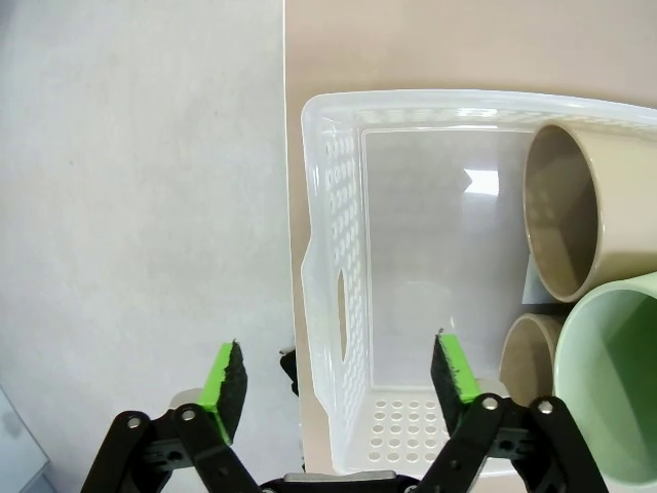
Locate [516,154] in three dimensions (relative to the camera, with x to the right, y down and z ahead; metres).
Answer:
(0.110, -0.057, 0.193)

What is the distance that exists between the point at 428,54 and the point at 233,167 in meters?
1.047

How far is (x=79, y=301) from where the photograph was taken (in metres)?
1.519

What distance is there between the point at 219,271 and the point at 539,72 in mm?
1243

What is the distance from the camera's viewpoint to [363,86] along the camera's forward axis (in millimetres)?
199

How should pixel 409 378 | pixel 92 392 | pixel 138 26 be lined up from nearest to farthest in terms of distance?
pixel 409 378
pixel 138 26
pixel 92 392

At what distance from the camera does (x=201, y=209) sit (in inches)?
48.25

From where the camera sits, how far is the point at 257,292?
1290mm

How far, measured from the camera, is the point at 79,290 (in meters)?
1.494

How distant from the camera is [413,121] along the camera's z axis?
19.6 centimetres

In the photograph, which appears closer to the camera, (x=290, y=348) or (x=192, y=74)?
(x=192, y=74)

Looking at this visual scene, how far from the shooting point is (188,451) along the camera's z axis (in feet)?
0.267

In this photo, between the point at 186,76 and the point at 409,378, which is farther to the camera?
the point at 186,76

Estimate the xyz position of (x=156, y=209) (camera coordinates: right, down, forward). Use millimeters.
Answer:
(-629, -157, 1262)

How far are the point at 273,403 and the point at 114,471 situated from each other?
1.514m

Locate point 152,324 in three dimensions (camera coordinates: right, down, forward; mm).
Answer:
(-750, 308, 1450)

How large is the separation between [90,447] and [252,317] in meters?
1.999

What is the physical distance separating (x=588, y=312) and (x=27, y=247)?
7.162 feet

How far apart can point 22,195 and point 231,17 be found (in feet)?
4.544

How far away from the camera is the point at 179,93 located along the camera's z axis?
1103mm

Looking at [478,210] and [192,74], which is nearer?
[478,210]

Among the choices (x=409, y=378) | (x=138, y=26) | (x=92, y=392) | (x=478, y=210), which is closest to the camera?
(x=478, y=210)

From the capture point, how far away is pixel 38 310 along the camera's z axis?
163.9 cm
